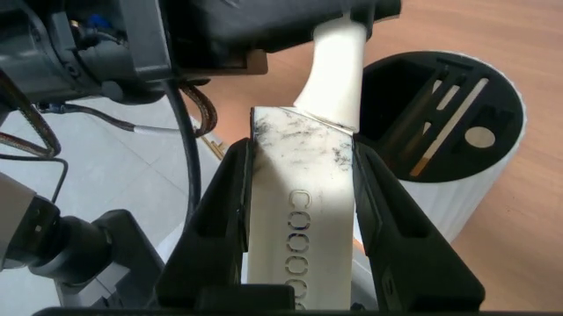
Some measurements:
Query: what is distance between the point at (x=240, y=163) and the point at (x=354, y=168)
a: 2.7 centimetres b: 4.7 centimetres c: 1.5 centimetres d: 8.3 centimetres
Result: b
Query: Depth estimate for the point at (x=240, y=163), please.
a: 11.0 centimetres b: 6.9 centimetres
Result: a
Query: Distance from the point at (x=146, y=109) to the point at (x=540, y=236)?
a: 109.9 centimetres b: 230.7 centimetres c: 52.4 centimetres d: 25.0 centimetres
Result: a
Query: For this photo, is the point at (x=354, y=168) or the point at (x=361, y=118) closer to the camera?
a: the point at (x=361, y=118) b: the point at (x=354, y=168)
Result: b
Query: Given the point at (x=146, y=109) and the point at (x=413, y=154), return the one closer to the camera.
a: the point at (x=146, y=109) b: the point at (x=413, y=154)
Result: b
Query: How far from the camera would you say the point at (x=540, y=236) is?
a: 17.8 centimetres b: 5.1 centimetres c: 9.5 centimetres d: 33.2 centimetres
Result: d
